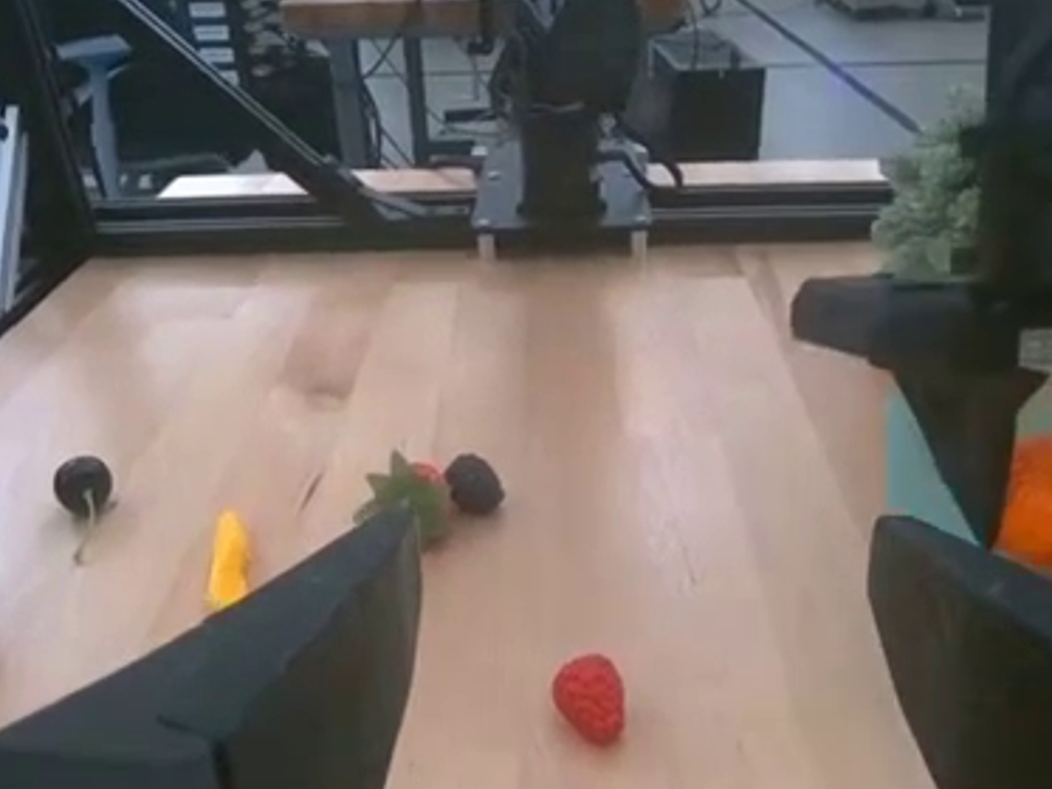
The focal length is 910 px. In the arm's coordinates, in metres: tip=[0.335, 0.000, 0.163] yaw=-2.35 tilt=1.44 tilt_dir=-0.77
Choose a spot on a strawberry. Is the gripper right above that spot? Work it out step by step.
Strawberry: at (590, 697)
Where the gripper would land: below the picture
Gap right in the picture ≈ -0.002 m
Gap up in the picture ≈ 0.132 m
Picture right, in the arm's axes = (cos(yaw), sin(yaw)) = (cos(-2.35), sin(-2.35)) = (-0.703, -0.711)
Picture up, in the arm's axes = (-sin(yaw), cos(yaw)) = (0.711, -0.703)
Move = gap right × picture right + gap up × picture up = -0.002 × (-0.703, -0.711) + 0.132 × (0.711, -0.703) = (0.095, -0.091) m
Target = tip + move = (0.335, 0.000) + (0.095, -0.091) = (0.430, -0.091) m
Distance to move = √(0.095² + (-0.091)²) = 0.132 m
Lined up (within 0.02 m)? 0.132 ≥ 0.02, so no
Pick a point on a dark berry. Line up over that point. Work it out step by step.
Dark berry: at (80, 486)
Where the gripper would land: below the picture
Gap right in the picture ≈ -0.223 m
Gap up in the picture ≈ 0.247 m
Picture right, in the arm's axes = (cos(yaw), sin(yaw)) = (cos(-2.35), sin(-2.35)) = (-0.703, -0.711)
Picture up, in the arm's axes = (-sin(yaw), cos(yaw)) = (0.711, -0.703)
Move = gap right × picture right + gap up × picture up = -0.223 × (-0.703, -0.711) + 0.247 × (0.711, -0.703) = (0.332, -0.015) m
Target = tip + move = (0.335, 0.000) + (0.332, -0.015) = (0.667, -0.015) m
Distance to move = √(0.332² + (-0.015)²) = 0.332 m
Lined up already (within 0.02 m)? 0.332 ≥ 0.02, so no
